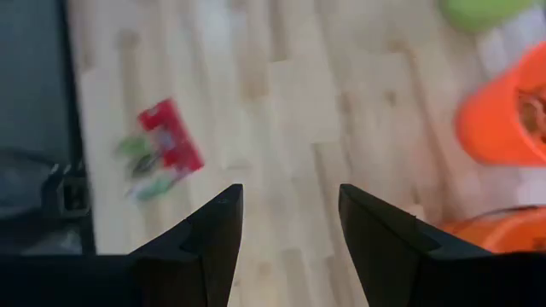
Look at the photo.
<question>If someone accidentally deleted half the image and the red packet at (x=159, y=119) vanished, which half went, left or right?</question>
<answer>Left</answer>
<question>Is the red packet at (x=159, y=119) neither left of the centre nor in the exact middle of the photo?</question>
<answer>No</answer>
